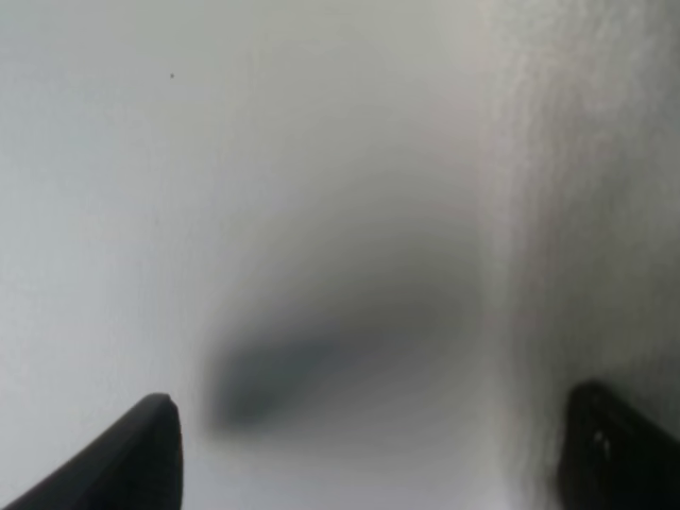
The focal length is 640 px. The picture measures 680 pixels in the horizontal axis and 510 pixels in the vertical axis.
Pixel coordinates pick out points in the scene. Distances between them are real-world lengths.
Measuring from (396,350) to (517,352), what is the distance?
23 mm

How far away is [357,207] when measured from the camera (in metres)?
0.120

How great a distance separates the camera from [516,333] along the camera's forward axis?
0.119m

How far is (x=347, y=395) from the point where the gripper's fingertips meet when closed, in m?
0.007

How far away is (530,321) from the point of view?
11.7cm

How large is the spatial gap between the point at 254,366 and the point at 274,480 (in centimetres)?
2.7

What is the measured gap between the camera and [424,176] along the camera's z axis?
115 mm

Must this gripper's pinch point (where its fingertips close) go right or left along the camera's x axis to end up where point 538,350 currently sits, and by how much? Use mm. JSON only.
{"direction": "right", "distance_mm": 32}

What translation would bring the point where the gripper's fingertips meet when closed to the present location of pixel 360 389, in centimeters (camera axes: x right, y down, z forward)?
(0.0, -0.4, 0.5)

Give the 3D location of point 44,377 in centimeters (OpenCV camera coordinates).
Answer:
(-6.2, 2.5, 13.4)

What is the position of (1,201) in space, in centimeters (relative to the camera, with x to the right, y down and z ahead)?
(-6.6, -1.1, 12.5)

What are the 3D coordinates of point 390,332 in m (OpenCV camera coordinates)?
(0.009, 0.014, 0.124)

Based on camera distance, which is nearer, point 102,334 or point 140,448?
point 140,448

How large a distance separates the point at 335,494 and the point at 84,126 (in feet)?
0.291

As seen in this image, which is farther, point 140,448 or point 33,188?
point 33,188

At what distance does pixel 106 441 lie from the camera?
100 mm

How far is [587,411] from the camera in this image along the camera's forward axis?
110 mm

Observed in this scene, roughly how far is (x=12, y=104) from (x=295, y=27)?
0.179ft

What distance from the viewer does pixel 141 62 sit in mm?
116

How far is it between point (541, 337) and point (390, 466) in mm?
42

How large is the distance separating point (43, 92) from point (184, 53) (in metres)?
0.028

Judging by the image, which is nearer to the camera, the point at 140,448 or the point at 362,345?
the point at 140,448

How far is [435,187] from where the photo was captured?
11.5 cm

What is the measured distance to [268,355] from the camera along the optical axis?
0.129 metres
